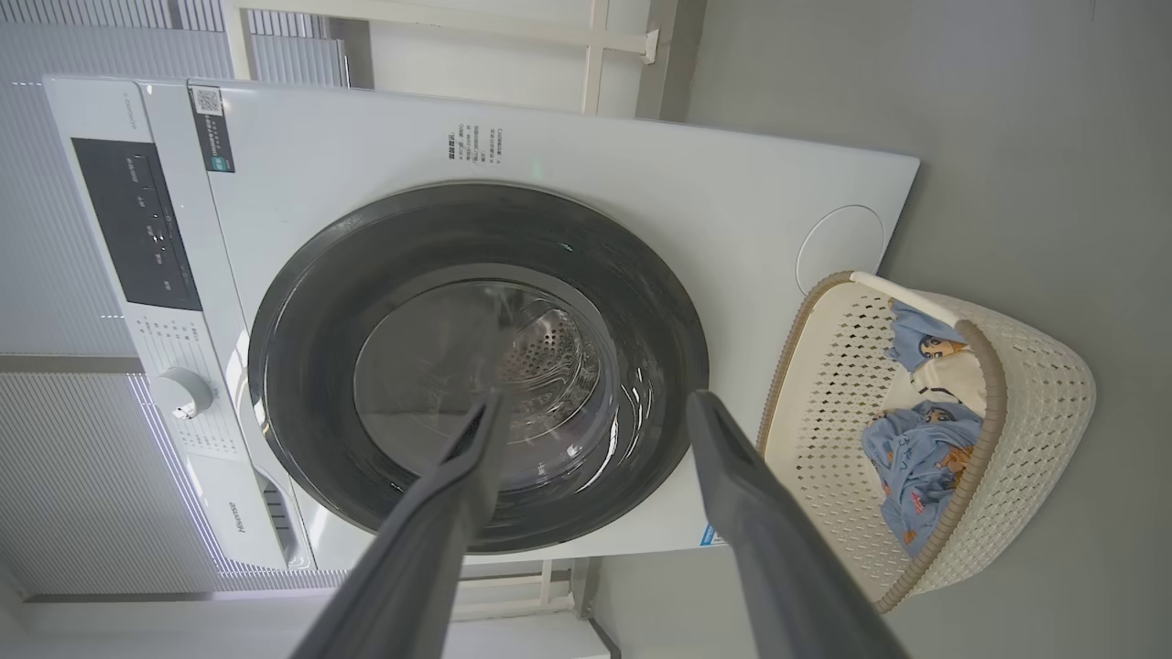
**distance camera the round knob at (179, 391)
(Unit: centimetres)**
43.2 centimetres

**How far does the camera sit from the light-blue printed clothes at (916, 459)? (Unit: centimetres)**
39.0 centimetres

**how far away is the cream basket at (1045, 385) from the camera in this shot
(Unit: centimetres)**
29.5 centimetres

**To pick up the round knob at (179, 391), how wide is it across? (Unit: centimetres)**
5.1 centimetres

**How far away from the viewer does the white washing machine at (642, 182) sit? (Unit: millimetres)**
417 millimetres

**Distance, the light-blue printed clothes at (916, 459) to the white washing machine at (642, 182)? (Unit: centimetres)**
34.5 centimetres

